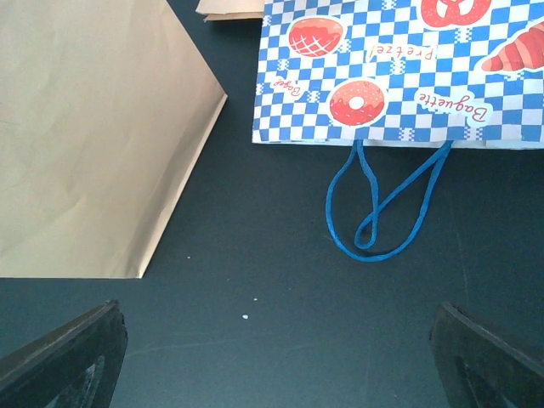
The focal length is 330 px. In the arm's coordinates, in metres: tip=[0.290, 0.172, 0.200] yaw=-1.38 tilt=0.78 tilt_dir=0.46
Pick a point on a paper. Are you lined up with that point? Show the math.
Paper: at (112, 99)
Where the gripper would land, going straight down: (335, 311)
Gap right in the image ~ -0.121 m
Gap up in the image ~ 0.130 m
Image right, in the arm's axes = (cos(yaw), sin(yaw)) = (cos(-1.38), sin(-1.38)) = (0.190, -0.982)
Image up, in the arm's axes = (-sin(yaw), cos(yaw)) = (0.982, 0.190)
Move = gap right * image right + gap up * image up = -0.121 * (0.190, -0.982) + 0.130 * (0.982, 0.190) = (0.105, 0.144) m
Target = tip + move = (0.290, 0.172) + (0.105, 0.144) = (0.395, 0.316) m
Length of the move = sqrt(0.105**2 + 0.144**2) = 0.178 m
Lined up (within 0.02 m)? 0.178 >= 0.02, so no
